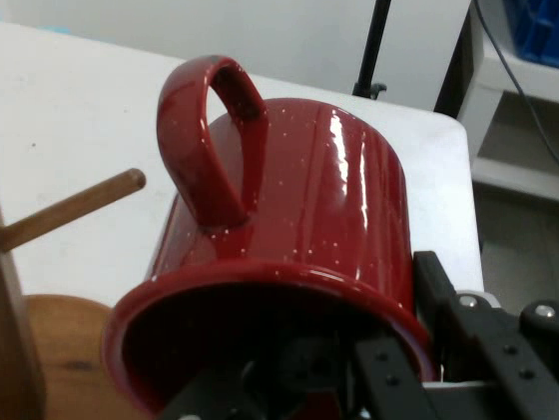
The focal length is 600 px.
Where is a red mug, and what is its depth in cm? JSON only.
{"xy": [285, 234], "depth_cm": 14.3}
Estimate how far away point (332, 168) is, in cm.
17.2
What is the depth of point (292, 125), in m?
0.186
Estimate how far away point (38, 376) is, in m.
0.306
